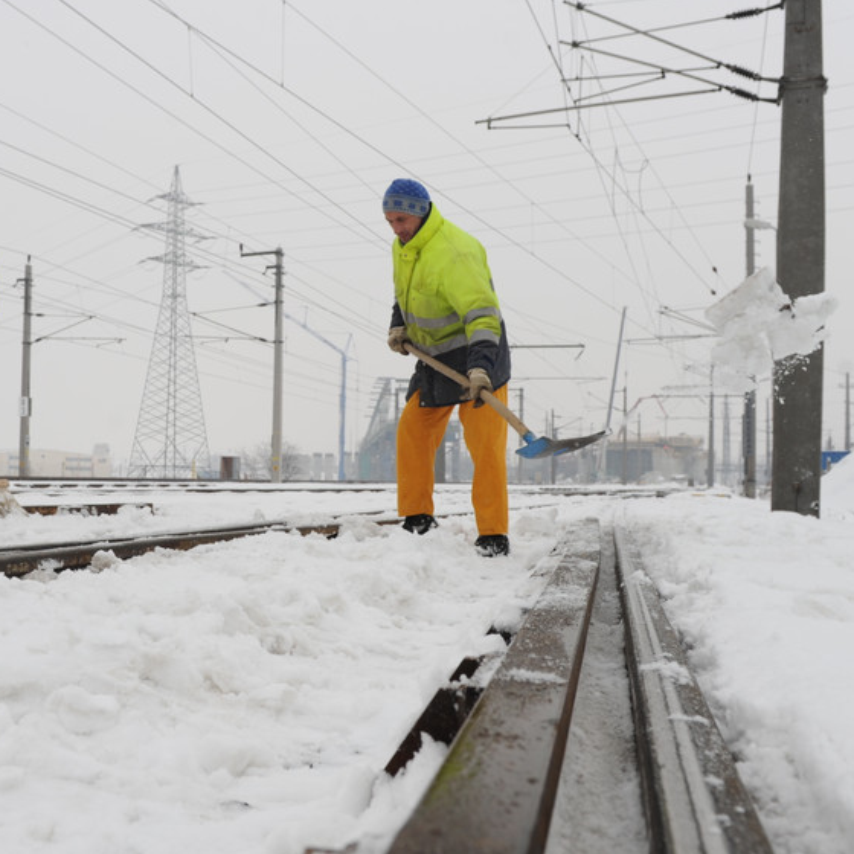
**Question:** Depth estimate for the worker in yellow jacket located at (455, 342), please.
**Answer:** 4.654 metres.

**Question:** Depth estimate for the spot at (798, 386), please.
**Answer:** 6.535 metres.

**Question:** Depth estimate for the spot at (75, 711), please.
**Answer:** 1.998 metres.

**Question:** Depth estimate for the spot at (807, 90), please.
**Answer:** 6.624 metres.

